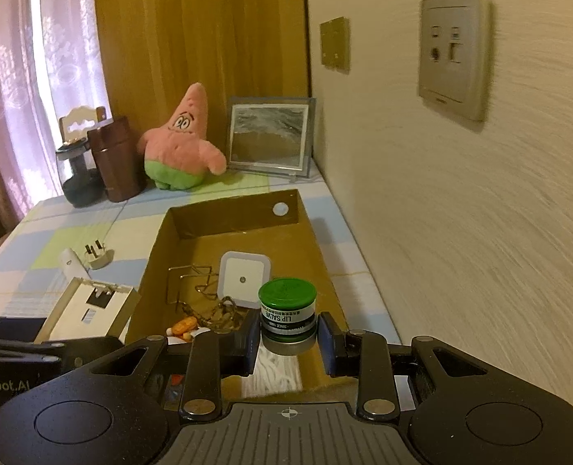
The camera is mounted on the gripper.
Report the depth value at the spot at pixel (194, 251). I need it in cm. Number only. 47.9
For the spot at pixel (106, 22) and the spot at pixel (383, 173), whose distance to the camera is larger? spot at pixel (106, 22)
Would you say the spot at pixel (306, 339) sits under 6 centimeters away from the camera? Nope.
So how far away from us is the spot at pixel (176, 335) in this picture in cm? Number only. 30.3
How far off is the spot at pixel (159, 448) from whoever took this picture in cm? Number only. 4.1
What's the distance between the spot at pixel (106, 22) and the spot at pixel (176, 335) in cm? Number only. 73.9
